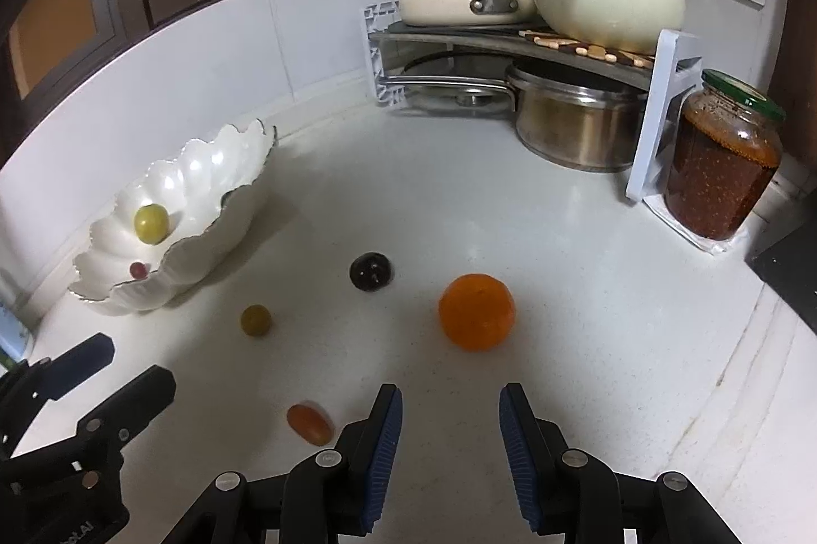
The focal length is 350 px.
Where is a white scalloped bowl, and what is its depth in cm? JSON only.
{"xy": [212, 190], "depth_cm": 34.6}
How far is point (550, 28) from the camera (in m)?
0.28
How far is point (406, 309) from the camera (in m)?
0.23
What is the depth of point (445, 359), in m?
0.20
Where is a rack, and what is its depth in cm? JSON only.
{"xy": [675, 73], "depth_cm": 17.7}
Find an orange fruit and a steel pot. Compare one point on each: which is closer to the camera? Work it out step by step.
Orange fruit: at (474, 305), depth ≈ 18.9 cm
Steel pot: at (581, 119), depth ≈ 28.0 cm
Compare the depths: 18.9 < 28.0
Answer: orange fruit
